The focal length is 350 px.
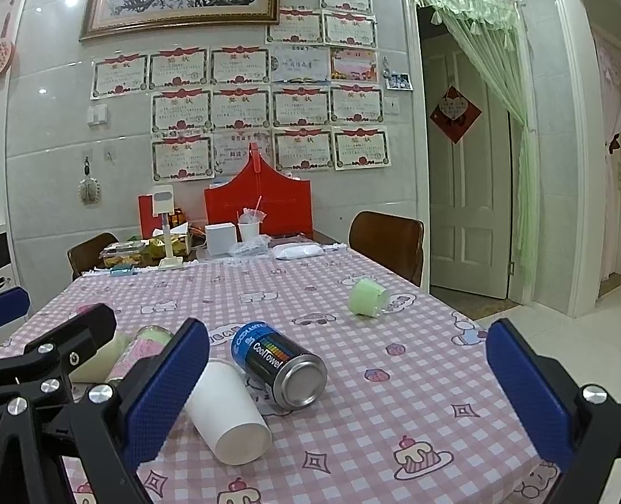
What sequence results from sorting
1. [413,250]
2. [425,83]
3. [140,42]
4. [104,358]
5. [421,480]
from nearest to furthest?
1. [421,480]
2. [104,358]
3. [413,250]
4. [140,42]
5. [425,83]

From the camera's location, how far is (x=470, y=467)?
0.740ft

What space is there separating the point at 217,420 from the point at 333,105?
1488mm

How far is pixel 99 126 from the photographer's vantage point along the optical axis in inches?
49.41

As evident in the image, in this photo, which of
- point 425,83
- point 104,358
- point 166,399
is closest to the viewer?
point 166,399

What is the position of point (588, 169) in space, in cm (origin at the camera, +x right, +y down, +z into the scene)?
(160.7, -45.1, 150.7)

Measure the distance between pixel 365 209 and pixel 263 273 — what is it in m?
0.914

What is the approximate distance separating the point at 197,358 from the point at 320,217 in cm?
149.7

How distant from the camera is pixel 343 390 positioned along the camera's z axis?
367 millimetres

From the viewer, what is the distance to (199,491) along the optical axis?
0.227m

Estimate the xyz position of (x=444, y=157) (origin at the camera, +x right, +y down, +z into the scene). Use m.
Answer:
(0.985, -0.696, 2.364)

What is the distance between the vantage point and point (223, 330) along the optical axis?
544mm

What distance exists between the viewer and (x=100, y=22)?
1118 mm

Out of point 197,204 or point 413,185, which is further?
point 413,185

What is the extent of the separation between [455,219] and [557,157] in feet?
2.960

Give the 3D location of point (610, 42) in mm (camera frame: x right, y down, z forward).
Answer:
(2188, -1522, 1474)

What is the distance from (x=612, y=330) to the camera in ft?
4.715

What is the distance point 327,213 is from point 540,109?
157.3cm

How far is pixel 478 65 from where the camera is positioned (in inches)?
63.40

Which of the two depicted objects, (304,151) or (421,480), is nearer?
(421,480)

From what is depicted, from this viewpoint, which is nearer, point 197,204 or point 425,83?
point 197,204

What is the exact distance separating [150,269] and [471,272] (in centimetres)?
218.0

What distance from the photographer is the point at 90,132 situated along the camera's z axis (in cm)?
124.9
